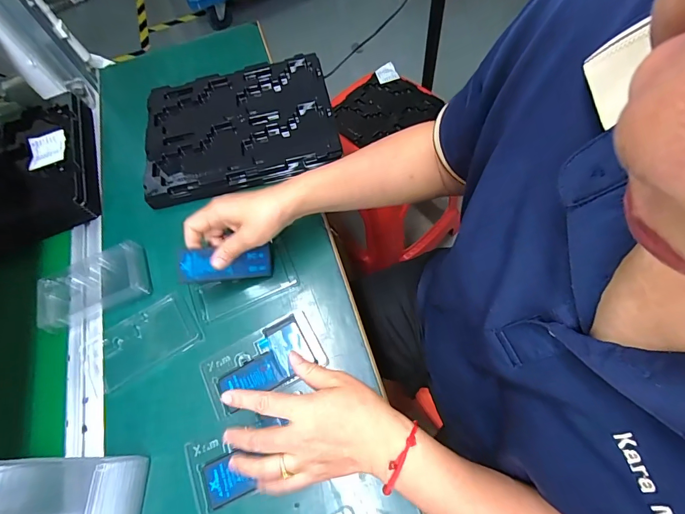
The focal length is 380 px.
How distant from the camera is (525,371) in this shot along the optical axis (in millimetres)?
252

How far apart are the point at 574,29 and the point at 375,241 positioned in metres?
0.896

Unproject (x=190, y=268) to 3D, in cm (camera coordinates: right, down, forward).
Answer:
(-16.9, 1.3, 42.1)

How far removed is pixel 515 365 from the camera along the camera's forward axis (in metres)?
0.260

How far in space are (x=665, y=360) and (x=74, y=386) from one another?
1.748 ft

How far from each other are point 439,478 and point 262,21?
7.078 ft

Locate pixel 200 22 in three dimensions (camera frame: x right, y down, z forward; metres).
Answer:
(-0.748, -1.237, 1.999)

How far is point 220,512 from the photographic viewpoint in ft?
1.181

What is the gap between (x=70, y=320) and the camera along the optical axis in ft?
1.481

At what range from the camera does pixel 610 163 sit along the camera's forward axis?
0.587ft

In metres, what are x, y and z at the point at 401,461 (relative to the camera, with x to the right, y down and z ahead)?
(0.048, 0.166, 0.308)

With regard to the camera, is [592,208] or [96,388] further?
[96,388]

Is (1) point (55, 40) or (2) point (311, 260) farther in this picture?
(1) point (55, 40)

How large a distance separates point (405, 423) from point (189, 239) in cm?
29.5

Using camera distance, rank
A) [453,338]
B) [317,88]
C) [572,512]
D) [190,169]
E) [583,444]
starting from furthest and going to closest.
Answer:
[317,88], [190,169], [453,338], [572,512], [583,444]

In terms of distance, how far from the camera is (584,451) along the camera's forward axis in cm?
21.5

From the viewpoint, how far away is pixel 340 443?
12.43 inches

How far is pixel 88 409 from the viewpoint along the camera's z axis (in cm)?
42.2

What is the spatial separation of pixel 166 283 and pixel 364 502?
1.115 ft

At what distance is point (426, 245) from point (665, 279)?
2.986ft

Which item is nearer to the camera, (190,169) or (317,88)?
(190,169)

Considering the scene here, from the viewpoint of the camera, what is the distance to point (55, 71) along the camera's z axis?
0.597 meters

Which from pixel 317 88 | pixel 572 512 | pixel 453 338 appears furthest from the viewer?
pixel 317 88
